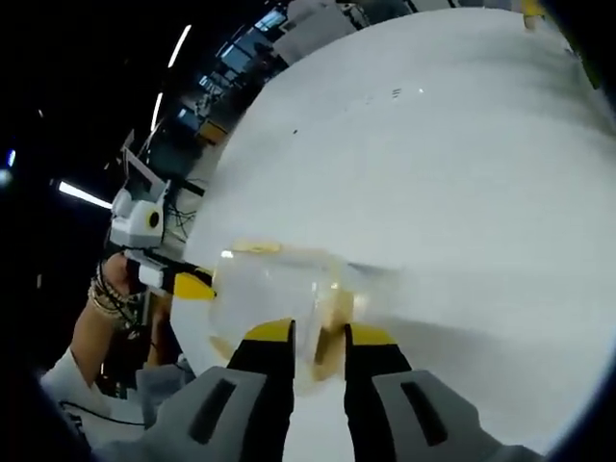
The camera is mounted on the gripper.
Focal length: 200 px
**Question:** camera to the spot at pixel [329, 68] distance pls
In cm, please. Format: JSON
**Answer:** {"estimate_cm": 42.2}

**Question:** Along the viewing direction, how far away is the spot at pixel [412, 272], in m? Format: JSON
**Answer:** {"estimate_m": 0.158}

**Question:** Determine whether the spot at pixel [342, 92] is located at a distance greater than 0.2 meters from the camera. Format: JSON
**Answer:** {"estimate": true}

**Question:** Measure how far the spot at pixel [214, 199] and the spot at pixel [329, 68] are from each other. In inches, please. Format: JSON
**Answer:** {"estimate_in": 20.3}

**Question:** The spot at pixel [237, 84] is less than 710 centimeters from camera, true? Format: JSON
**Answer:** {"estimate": true}

